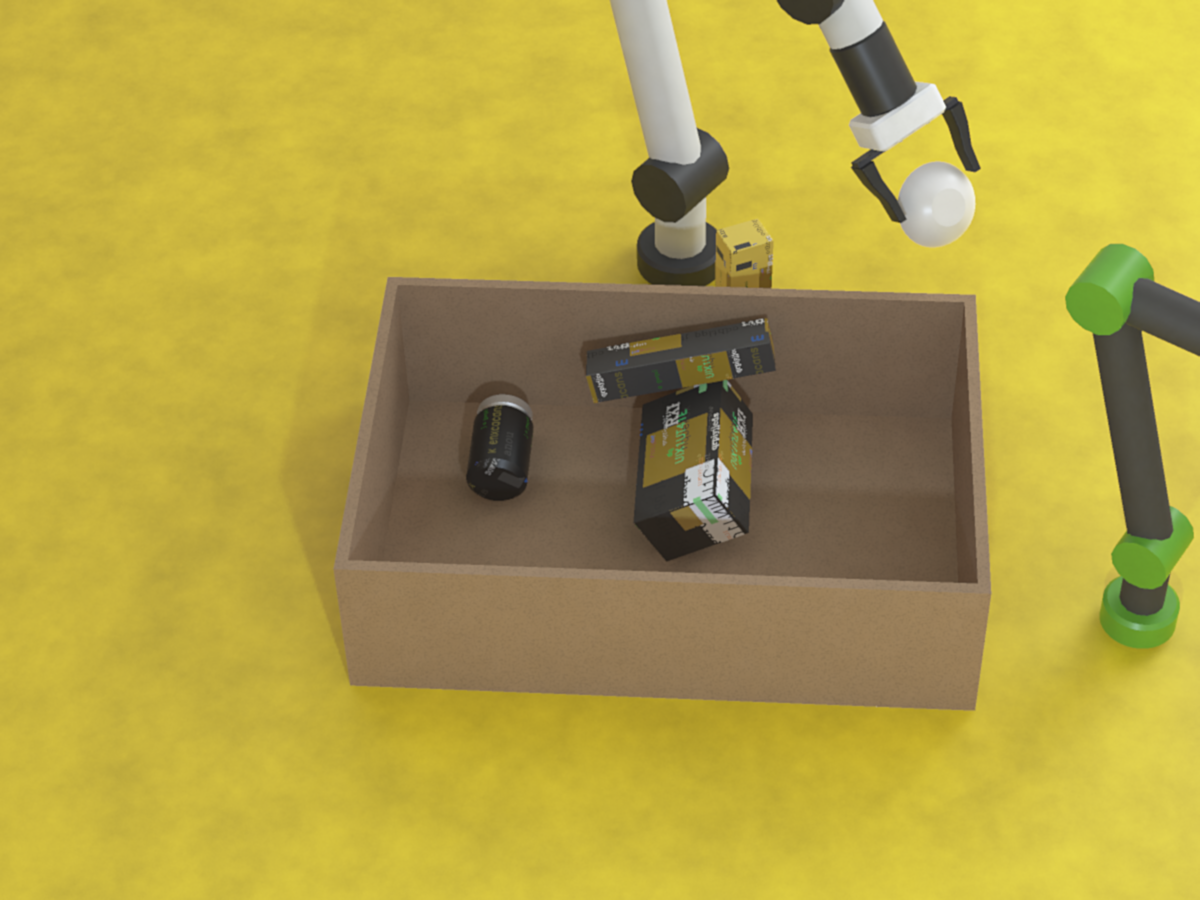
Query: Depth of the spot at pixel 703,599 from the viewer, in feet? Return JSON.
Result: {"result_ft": 7.7}
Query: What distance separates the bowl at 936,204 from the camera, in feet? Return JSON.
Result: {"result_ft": 8.3}
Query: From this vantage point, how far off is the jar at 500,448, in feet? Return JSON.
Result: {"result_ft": 8.5}
